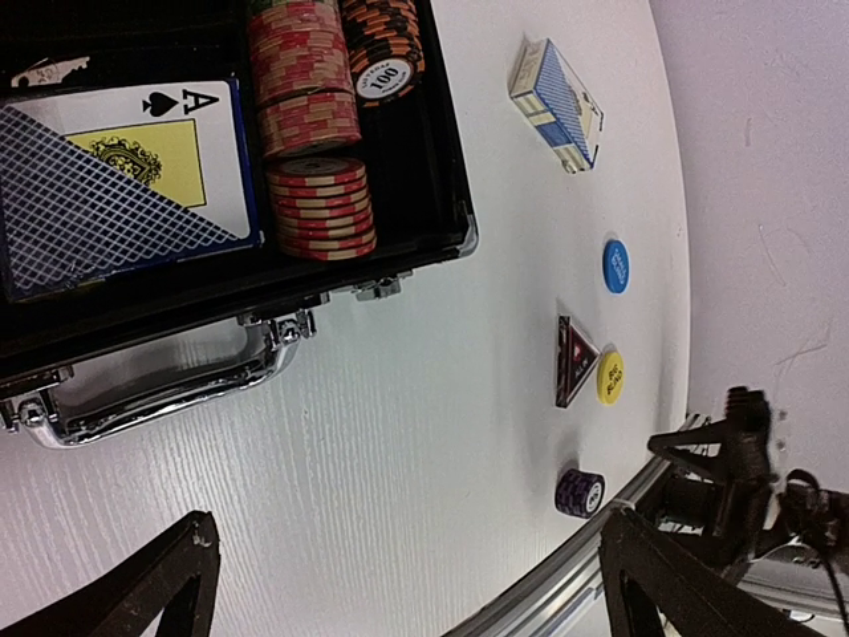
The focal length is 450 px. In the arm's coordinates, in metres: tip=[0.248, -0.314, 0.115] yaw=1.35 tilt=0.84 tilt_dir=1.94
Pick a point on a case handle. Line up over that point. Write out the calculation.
Case handle: pixel (33, 410)
Where the gripper would land: (231, 434)
Offset right in the image ≈ -0.078 m
Offset up in the image ≈ 0.023 m
Image right, in the arm's axes = (cos(yaw), sin(yaw)) = (cos(1.35), sin(1.35)) = (0.219, 0.976)
Image up, in the arm's axes = (-sin(yaw), cos(yaw)) = (-0.976, 0.219)
Move = offset right × image right + offset up × image up = -0.078 × (0.219, 0.976) + 0.023 × (-0.976, 0.219) = (-0.040, -0.071) m
New position = tip + move = (0.248, -0.314) + (-0.040, -0.071) = (0.208, -0.385) m
Distance to move = √((-0.040)² + (-0.071)²) = 0.081 m
Lined up to begin with (within 0.02 m)? 0.081 ≥ 0.02, so no
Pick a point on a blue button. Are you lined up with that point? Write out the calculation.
Blue button: pixel (617, 266)
Where the gripper would land: (231, 434)
Offset right in the image ≈ 0.345 m
Offset up in the image ≈ 0.090 m
Image right, in the arm's axes = (cos(yaw), sin(yaw)) = (cos(1.35), sin(1.35)) = (0.219, 0.976)
Image up, in the arm's axes = (-sin(yaw), cos(yaw)) = (-0.976, 0.219)
Move = offset right × image right + offset up × image up = 0.345 × (0.219, 0.976) + 0.090 × (-0.976, 0.219) = (-0.012, 0.356) m
New position = tip + move = (0.248, -0.314) + (-0.012, 0.356) = (0.236, 0.042) m
Distance to move = √((-0.012)² + 0.356²) = 0.356 m
Lined up (within 0.02 m)? 0.356 ≥ 0.02, so no
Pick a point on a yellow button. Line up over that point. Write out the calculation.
Yellow button: pixel (612, 370)
Where the gripper would land: (231, 434)
Offset right in the image ≈ 0.336 m
Offset up in the image ≈ -0.008 m (as if seen from straight overhead; perspective puts the point's pixel above the landing spot)
Image right, in the arm's axes = (cos(yaw), sin(yaw)) = (cos(1.35), sin(1.35)) = (0.219, 0.976)
Image up, in the arm's axes = (-sin(yaw), cos(yaw)) = (-0.976, 0.219)
Move = offset right × image right + offset up × image up = 0.336 × (0.219, 0.976) + (-0.008) × (-0.976, 0.219) = (0.081, 0.326) m
New position = tip + move = (0.248, -0.314) + (0.081, 0.326) = (0.329, 0.012) m
Distance to move = √(0.081² + 0.326²) = 0.336 m
Lined up to begin with (within 0.02 m)? 0.336 ≥ 0.02, so no
